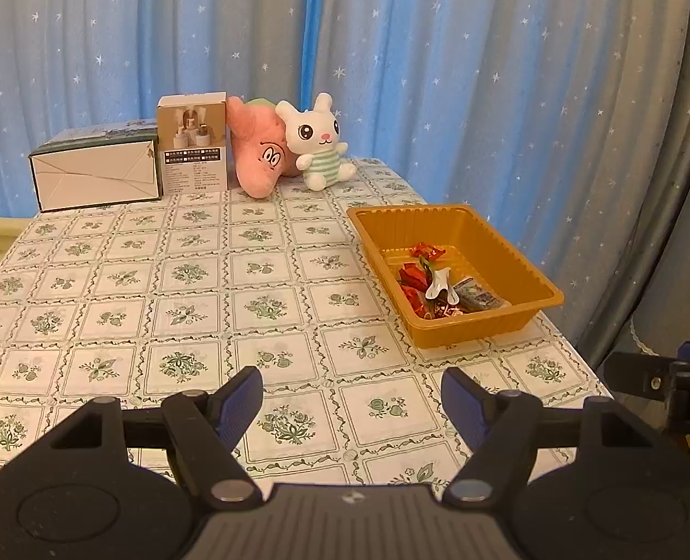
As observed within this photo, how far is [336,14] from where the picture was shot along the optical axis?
77.4 centimetres

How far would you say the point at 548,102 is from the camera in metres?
0.94

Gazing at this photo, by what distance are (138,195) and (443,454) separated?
67.7 centimetres

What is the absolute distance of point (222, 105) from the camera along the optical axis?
672 mm

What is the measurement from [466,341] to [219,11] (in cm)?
90.4

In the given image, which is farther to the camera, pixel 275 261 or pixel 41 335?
pixel 275 261

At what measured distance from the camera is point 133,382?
37.6cm

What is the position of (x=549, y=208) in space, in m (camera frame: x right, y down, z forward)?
(0.637, -0.223, 1.146)

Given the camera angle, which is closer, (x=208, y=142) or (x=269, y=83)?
(x=208, y=142)

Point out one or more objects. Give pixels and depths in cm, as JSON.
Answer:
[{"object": "low white-and-green carton", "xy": [93, 179], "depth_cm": 64.9}, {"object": "upright beige product box", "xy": [192, 144], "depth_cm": 69.5}, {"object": "pink star-shaped plush", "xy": [257, 154], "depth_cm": 73.9}]

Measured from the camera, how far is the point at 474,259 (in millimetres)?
607

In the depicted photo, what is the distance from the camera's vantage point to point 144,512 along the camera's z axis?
0.05 meters

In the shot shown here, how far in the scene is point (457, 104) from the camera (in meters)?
0.96

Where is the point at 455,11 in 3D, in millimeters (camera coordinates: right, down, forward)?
(267, -655, 810)

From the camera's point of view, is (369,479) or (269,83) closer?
(369,479)

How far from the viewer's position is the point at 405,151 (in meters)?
1.04

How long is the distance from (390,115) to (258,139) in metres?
0.39

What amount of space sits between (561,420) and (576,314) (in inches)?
54.74
